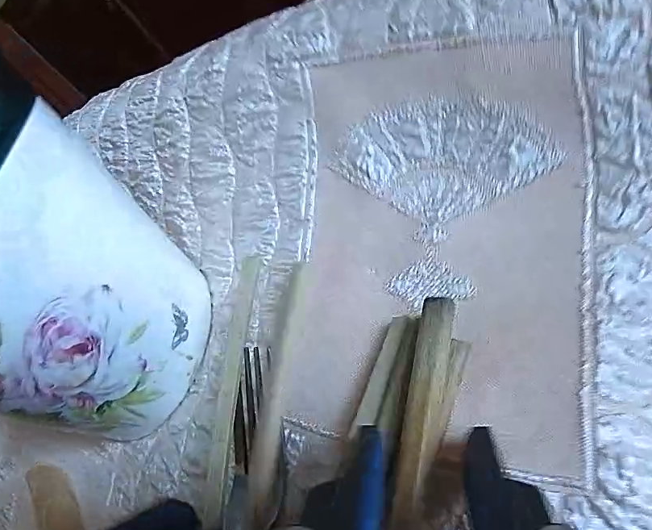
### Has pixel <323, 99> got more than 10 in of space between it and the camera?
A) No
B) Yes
A) No

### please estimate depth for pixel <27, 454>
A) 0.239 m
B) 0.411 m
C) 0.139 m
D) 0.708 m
A) 0.239 m

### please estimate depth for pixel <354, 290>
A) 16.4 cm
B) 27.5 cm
A) 16.4 cm

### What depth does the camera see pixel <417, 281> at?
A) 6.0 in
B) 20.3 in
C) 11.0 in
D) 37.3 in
A) 6.0 in

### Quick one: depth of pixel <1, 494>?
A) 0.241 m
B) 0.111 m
A) 0.241 m

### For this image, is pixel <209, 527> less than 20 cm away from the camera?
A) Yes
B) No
A) Yes

